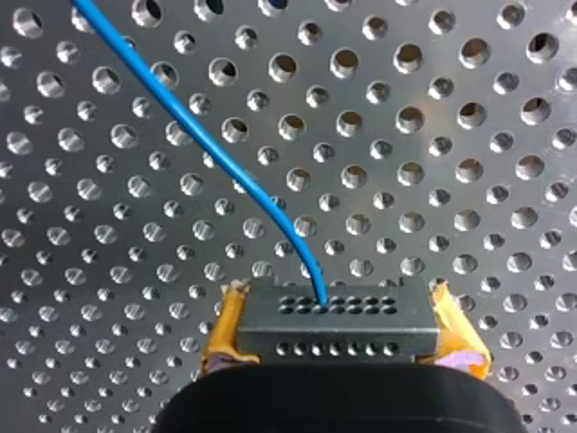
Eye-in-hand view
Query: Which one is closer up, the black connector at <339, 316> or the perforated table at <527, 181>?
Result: the black connector
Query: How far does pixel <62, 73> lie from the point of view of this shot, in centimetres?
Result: Somewhere near 18.9 centimetres.
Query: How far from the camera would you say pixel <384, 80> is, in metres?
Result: I'd say 0.175 metres.
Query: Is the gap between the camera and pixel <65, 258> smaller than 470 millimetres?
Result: Yes.
